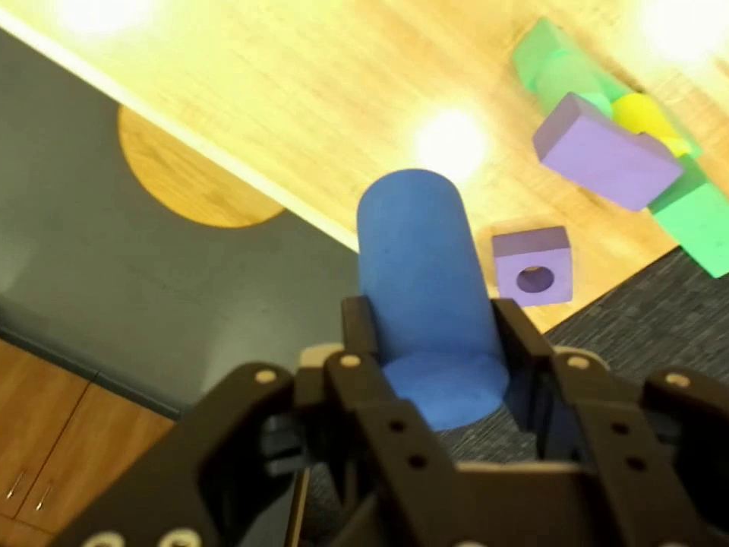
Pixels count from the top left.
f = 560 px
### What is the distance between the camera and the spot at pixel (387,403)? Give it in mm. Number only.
103

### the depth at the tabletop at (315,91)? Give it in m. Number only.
0.523

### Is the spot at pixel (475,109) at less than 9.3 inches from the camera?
no

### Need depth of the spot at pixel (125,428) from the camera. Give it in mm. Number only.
2268

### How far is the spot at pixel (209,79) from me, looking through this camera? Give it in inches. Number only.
20.2

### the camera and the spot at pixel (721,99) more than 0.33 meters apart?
yes

